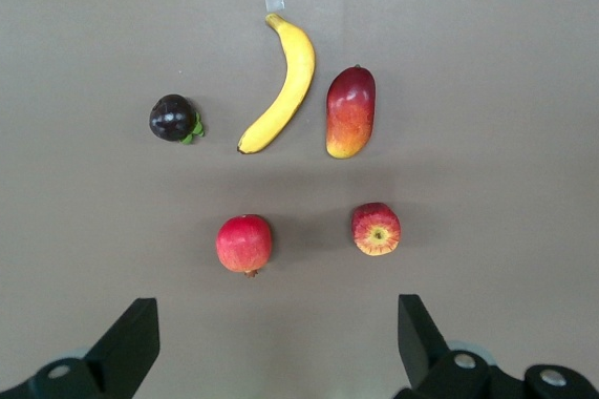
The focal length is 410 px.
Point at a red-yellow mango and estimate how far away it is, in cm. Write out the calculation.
Pixel: (349, 112)
Opposite edges: (349, 157), (351, 67)
Apparent size = √((351 - 349)² + (157 - 67)²) = 90 px
True size ≈ 11.5 cm
Distance = focal length × true size / apparent size = 410 × 11.5 / 90 = 52.4 cm
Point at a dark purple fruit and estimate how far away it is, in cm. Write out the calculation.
Pixel: (173, 119)
Opposite edges: (149, 118), (196, 118)
Apparent size = 196 - 149 = 47 px
True size ≈ 6.1 cm
Distance = focal length × true size / apparent size = 410 × 6.1 / 47 = 53.2 cm
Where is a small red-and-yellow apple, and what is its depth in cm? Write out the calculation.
Pixel: (377, 228)
Opposite edges: (373, 202), (379, 255)
Apparent size = √((379 - 373)² + (255 - 202)²) = 53 px
True size ≈ 7.1 cm
Distance = focal length × true size / apparent size = 410 × 7.1 / 53 = 54.9 cm
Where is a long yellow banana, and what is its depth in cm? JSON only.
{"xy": [285, 90], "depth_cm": 53.1}
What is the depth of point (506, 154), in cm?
56.9
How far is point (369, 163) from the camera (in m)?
0.58
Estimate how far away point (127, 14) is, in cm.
55.0
